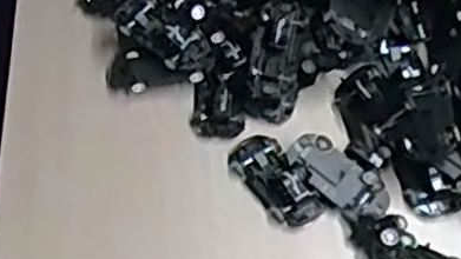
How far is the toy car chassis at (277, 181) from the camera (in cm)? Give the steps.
Edge pixels: (240, 141), (311, 222)
Physical size ≈ 6.5 cm
Apparent size = √((311 - 240)² + (222 - 141)²) = 108 px
Focal length ≈ 770 px
Depth = focal length · physical size / apparent size = 770 · 6.5 / 108 = 46.3 cm
